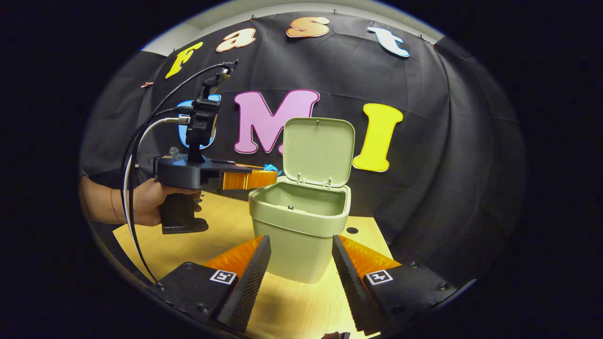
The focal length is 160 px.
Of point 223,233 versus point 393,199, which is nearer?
point 223,233

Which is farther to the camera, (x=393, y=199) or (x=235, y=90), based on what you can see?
(x=393, y=199)

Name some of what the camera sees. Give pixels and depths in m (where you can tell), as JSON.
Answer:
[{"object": "blue paper", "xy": [272, 167]}, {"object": "lid", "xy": [318, 150], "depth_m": 0.399}]

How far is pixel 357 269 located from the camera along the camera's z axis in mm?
82

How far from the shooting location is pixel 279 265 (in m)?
0.325

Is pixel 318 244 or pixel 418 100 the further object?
pixel 418 100

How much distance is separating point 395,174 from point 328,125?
0.418m

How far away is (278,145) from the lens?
1.950 feet

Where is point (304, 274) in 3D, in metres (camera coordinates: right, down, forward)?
(0.008, 0.289, 0.307)

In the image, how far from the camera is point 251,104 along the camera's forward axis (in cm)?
53.3

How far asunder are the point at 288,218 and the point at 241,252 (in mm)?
156

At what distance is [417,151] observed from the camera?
501 millimetres

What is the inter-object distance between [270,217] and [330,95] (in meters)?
0.497

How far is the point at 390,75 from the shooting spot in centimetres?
39.0

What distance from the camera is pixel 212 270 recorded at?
0.063 metres

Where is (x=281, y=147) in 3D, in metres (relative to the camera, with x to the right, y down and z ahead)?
(-0.082, -0.122, 0.595)

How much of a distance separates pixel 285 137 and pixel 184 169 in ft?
1.041

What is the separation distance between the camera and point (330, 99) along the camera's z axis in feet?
1.587
